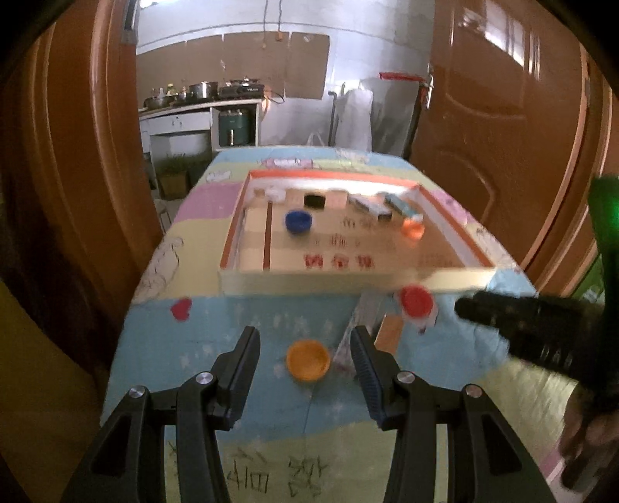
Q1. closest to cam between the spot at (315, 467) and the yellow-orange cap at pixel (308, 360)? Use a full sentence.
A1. Checking the spot at (315, 467) against the yellow-orange cap at pixel (308, 360), the one with less depth is the spot at (315, 467).

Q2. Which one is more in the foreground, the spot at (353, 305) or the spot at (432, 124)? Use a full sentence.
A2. Measured from the camera, the closer of the spot at (353, 305) and the spot at (432, 124) is the spot at (353, 305).

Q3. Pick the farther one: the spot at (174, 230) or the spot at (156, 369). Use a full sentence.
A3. Given the spot at (174, 230) and the spot at (156, 369), the farther one from the lens is the spot at (174, 230).

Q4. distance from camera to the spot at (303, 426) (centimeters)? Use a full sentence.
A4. From where the picture was taken, the spot at (303, 426) is about 12.9 cm away.

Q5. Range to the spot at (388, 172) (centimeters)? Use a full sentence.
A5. The distance from the camera to the spot at (388, 172) is 50.3 cm.

